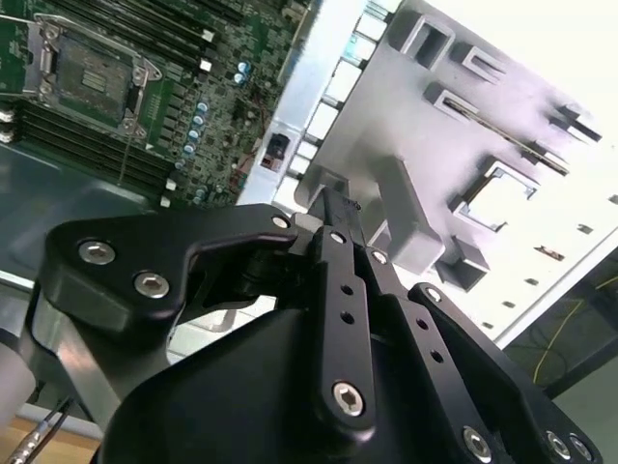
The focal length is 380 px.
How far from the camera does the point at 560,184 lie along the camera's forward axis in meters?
0.376

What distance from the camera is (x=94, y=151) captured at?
0.354m

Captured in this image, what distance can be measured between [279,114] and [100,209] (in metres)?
0.242

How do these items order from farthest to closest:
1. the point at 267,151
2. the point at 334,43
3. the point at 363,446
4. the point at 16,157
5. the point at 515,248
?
1. the point at 515,248
2. the point at 16,157
3. the point at 267,151
4. the point at 334,43
5. the point at 363,446

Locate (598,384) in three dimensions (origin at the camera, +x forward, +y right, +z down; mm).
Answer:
(1658, 1275, 679)

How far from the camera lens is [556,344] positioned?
1.625 metres

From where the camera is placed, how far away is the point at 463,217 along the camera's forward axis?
37.8 centimetres

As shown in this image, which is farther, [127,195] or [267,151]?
[127,195]

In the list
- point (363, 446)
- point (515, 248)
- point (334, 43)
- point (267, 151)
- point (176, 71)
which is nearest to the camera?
point (363, 446)

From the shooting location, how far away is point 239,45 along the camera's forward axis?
1.000ft

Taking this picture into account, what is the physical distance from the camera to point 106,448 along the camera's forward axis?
5.1 cm

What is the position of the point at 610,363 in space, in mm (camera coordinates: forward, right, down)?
(1639, 1315, 584)

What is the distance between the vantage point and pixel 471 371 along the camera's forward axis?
0.333 ft

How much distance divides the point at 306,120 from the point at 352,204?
49 millimetres

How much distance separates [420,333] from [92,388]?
70mm

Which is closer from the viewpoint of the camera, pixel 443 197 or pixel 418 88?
pixel 418 88

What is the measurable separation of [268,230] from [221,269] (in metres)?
0.017

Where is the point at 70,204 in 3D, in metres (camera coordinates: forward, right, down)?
(0.331, -0.207, -0.022)

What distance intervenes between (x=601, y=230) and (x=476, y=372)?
1.324 feet

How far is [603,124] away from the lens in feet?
1.063

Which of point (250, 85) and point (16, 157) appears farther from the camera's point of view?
point (16, 157)

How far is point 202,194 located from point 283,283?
27.4 cm

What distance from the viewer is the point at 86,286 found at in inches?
2.64
